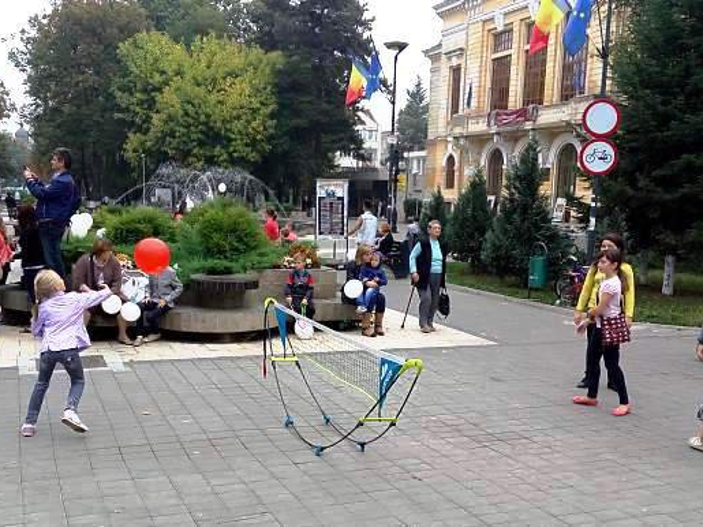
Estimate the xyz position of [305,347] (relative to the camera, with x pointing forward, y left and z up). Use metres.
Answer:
(8.18, 0.51, -0.92)

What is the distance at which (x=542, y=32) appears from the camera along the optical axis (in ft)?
67.1

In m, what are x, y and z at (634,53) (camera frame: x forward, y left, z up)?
(16.85, -6.31, 4.68)

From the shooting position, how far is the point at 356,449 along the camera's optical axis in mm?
6015

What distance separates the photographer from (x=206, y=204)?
12770mm

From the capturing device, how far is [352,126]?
49142 mm

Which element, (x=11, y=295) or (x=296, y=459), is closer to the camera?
(x=296, y=459)

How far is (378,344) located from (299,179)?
134 ft

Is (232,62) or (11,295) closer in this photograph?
(11,295)

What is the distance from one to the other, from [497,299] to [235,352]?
325 inches

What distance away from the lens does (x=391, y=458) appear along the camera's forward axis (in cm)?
583

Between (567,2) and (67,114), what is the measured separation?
39.8 metres

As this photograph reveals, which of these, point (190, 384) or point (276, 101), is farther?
point (276, 101)

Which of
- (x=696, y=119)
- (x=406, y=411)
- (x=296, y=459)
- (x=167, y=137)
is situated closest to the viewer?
(x=296, y=459)

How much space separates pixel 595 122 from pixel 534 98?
32685 millimetres

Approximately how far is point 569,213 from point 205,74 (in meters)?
29.1

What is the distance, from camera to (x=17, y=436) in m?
5.97

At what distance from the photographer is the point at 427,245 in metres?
11.5

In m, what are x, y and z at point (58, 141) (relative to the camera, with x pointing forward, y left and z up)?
(52.56, 20.86, 8.68)

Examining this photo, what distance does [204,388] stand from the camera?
771 centimetres

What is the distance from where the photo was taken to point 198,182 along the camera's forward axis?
4332 centimetres

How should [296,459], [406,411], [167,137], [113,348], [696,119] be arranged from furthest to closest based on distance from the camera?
1. [167,137]
2. [696,119]
3. [113,348]
4. [406,411]
5. [296,459]

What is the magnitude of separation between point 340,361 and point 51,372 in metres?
2.48
